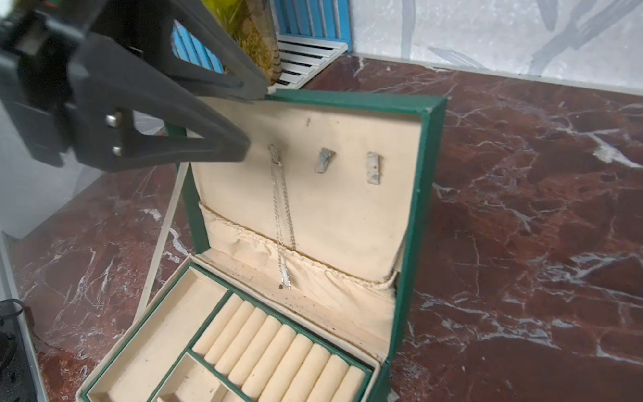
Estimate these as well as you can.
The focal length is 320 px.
1. So which is further, point <75, 86> or point <171, 231>?
point <171, 231>
2. Which object has the greater depth, point <341, 261> or point <79, 107>?
point <341, 261>
3. How long would a straight line from point <0, 343> to point <424, 386> be?
around 50.9 centimetres
4. Guess how far point <424, 386> is from the lens.
around 28.0 centimetres
